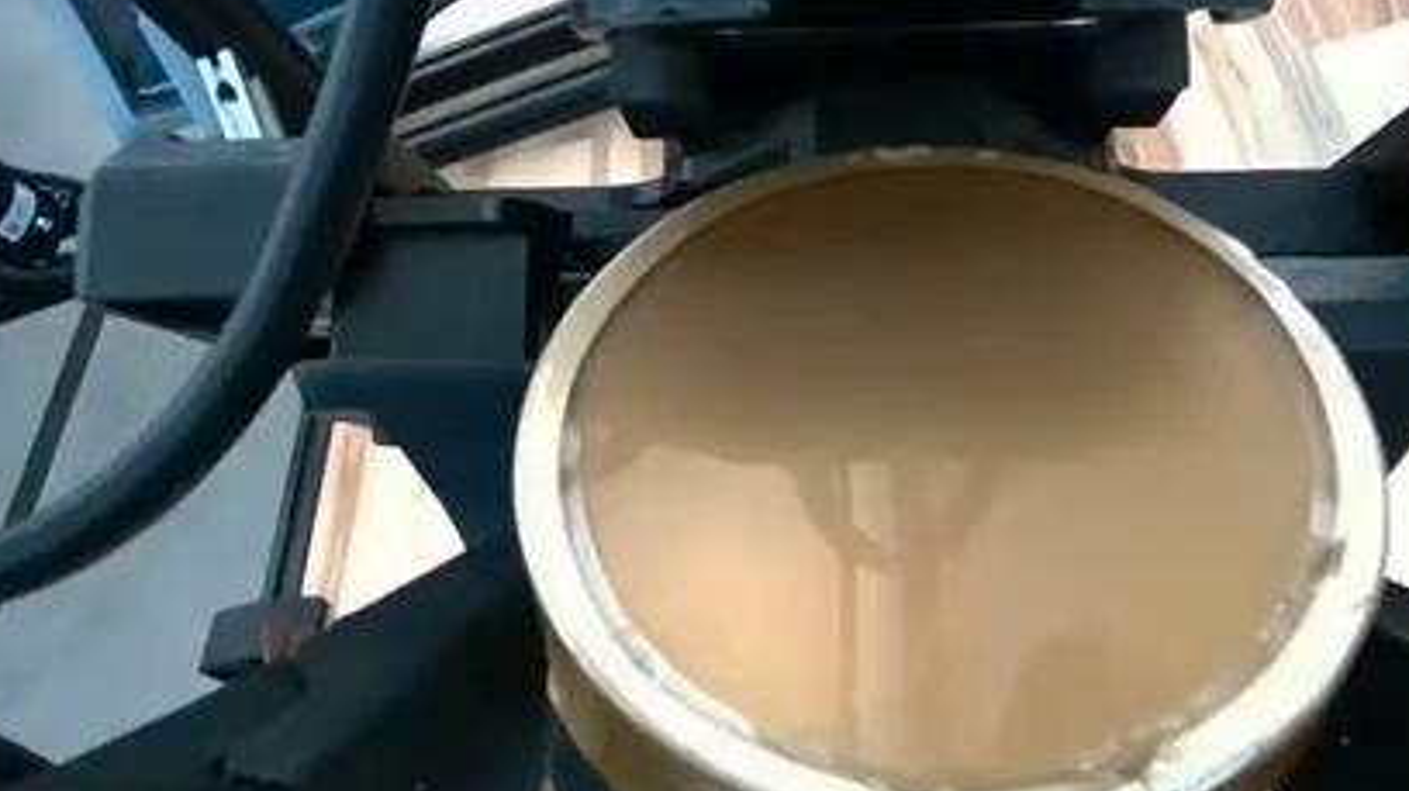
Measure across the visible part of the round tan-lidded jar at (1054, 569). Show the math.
Actual span ≈ 5.5 cm
Opposite edges: (530, 569), (1379, 569)
Span in the image = 1379 - 530 = 849 px
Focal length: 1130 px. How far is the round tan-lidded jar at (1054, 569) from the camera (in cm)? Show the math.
Depth = focal length * actual span / span in the image = 1130 * 5.5 / 849 = 7.3 cm
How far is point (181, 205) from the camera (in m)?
0.122
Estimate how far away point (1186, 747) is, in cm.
6.5
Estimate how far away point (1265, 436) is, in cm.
7.9
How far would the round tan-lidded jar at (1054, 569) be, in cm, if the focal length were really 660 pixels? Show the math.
Depth = focal length * actual span / span in the image = 660 * 5.5 / 849 = 4.3 cm
